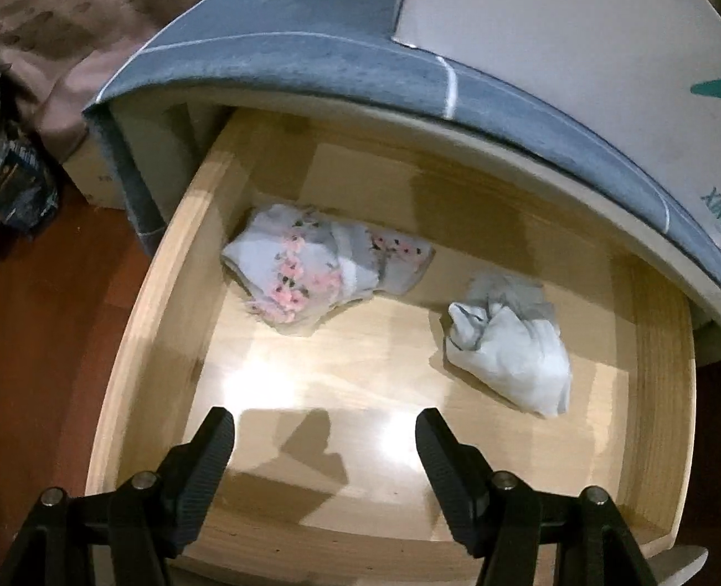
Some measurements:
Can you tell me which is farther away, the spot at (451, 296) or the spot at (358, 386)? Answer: the spot at (451, 296)
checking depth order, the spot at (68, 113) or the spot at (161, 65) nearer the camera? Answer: the spot at (161, 65)
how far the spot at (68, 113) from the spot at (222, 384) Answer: approximately 0.521m
